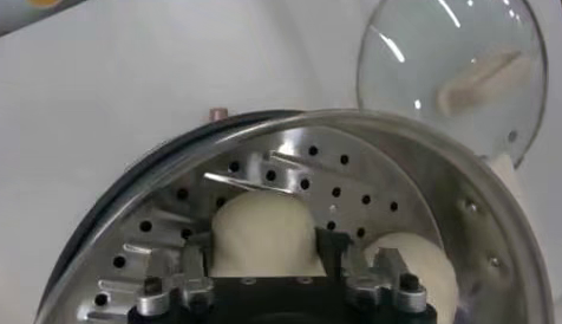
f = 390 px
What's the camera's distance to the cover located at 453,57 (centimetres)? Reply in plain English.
The estimated depth of the cover located at 453,57 from the camera is 48.4 cm.
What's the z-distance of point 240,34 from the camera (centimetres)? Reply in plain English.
Looking through the camera, point 240,34 is about 38.4 cm away.
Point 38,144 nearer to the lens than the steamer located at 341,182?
no
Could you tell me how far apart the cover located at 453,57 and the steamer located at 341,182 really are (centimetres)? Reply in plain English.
Taking depth into account, the cover located at 453,57 and the steamer located at 341,182 are 30.7 cm apart.
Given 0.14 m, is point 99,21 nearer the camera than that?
no
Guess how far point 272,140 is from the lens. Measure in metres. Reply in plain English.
From where the picture was taken, point 272,140 is about 0.243 m away.
